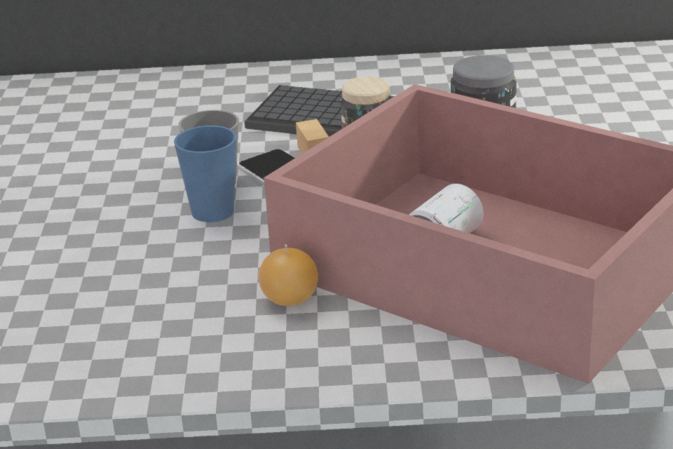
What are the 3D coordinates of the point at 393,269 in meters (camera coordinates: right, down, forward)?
(0.060, 0.047, 1.371)

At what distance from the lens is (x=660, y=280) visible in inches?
53.86

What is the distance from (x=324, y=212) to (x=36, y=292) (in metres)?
0.348

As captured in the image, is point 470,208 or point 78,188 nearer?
point 470,208

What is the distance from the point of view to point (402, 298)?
4.534ft

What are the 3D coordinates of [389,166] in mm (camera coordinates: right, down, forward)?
(66, -72, 1616)

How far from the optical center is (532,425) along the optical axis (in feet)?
7.223

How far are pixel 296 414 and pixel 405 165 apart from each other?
0.476 metres

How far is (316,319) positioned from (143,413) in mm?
227

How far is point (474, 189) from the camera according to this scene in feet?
5.363

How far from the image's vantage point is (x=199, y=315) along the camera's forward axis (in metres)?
1.417

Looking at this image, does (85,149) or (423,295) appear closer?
(423,295)

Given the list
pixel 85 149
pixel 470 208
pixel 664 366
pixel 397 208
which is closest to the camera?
pixel 664 366

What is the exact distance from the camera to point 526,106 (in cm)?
185.2

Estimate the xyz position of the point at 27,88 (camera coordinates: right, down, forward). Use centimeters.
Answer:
(-47.4, -20.9, 199.8)

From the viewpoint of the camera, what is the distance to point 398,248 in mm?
1353

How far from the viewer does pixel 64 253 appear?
1.548 m

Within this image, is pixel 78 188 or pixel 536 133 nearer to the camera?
pixel 536 133

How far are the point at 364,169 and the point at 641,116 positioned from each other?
461mm

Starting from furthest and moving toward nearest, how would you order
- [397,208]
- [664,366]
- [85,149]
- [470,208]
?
[85,149] → [397,208] → [470,208] → [664,366]

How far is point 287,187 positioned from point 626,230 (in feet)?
1.344

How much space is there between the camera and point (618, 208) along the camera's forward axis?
151.6 centimetres

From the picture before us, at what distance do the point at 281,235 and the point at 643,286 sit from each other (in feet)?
1.307
